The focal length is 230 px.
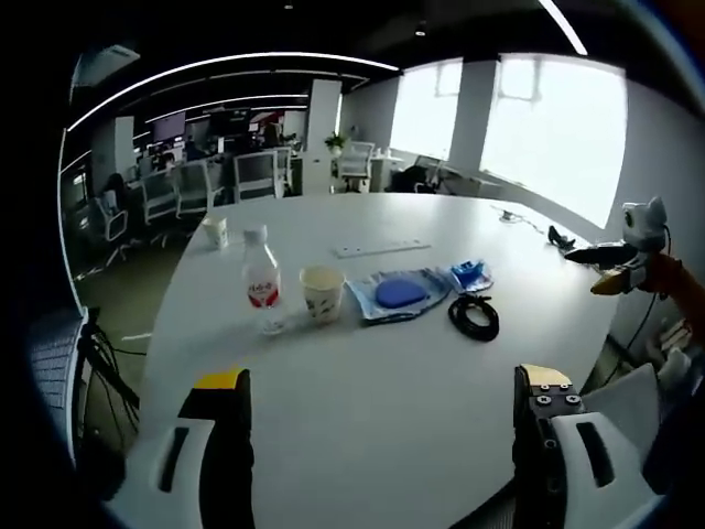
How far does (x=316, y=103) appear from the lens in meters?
4.405

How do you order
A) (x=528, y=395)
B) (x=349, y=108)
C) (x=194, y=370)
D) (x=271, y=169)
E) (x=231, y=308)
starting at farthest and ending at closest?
(x=349, y=108) → (x=271, y=169) → (x=231, y=308) → (x=194, y=370) → (x=528, y=395)

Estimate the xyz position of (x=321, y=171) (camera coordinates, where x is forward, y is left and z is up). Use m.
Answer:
(2.936, 0.747, 1.371)

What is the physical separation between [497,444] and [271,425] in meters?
0.291

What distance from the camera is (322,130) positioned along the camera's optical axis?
4.785m

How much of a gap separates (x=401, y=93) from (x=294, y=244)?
179.88 inches

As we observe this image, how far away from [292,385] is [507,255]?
760 millimetres

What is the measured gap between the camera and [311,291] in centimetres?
33.5

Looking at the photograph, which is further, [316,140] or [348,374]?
[316,140]

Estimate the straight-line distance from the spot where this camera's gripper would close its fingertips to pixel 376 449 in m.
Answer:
0.181

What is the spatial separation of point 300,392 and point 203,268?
415 millimetres

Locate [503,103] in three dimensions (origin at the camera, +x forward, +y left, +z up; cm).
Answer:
(197.2, -156.9, 205.7)

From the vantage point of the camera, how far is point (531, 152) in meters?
1.893

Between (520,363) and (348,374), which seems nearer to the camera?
(348,374)

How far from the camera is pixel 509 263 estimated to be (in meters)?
0.669

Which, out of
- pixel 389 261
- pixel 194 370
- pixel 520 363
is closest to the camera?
pixel 194 370

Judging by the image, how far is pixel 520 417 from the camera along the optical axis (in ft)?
0.226

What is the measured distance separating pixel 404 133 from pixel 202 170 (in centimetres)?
347.1

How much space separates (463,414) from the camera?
25.8 cm

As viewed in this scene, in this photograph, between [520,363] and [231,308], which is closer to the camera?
[520,363]

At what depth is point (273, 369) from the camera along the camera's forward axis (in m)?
0.290

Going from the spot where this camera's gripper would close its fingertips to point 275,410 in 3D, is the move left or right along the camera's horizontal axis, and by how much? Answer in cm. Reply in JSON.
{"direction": "left", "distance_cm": 12.4}

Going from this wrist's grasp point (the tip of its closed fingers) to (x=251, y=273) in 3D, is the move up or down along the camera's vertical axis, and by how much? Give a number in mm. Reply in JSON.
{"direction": "up", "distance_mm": 47}

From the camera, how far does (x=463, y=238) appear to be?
785 mm

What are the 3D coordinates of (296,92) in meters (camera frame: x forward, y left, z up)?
(4.533, 2.072, 4.713)

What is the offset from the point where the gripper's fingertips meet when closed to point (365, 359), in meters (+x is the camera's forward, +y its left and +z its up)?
(0.205, 0.013, -0.081)

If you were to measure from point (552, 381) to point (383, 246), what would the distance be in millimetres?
595
